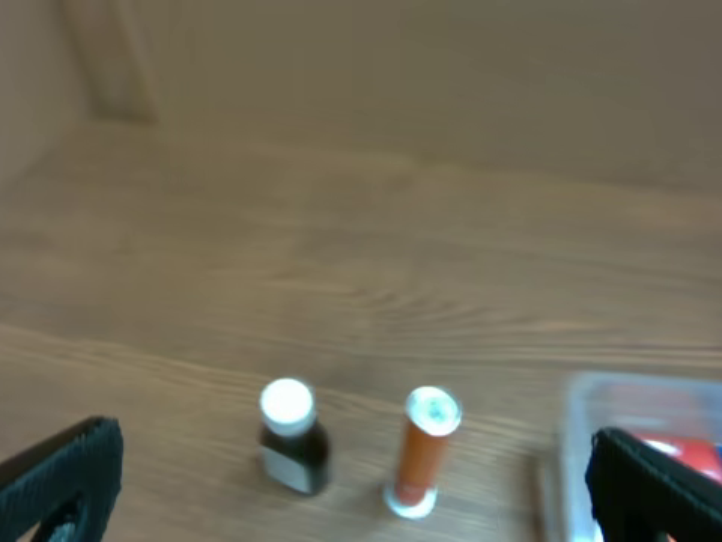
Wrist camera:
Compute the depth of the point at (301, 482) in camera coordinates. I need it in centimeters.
Looks like 34.3 cm.
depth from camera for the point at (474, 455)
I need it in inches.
The depth is 15.3 in.
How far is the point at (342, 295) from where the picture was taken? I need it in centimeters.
Looks like 49.9 cm.
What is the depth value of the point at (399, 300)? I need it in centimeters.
The point at (399, 300) sits about 49.7 cm away.
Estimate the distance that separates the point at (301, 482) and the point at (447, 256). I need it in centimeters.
Looks like 29.2 cm.
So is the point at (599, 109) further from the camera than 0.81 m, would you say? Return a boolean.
False
